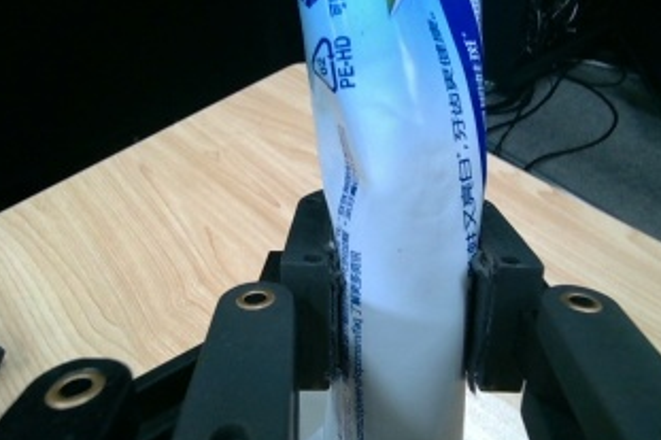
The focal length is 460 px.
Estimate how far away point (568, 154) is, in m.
1.407
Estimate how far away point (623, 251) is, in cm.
34.4
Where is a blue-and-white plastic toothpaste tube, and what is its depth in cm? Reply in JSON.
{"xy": [387, 9], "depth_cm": 6.9}
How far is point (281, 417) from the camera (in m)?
0.051
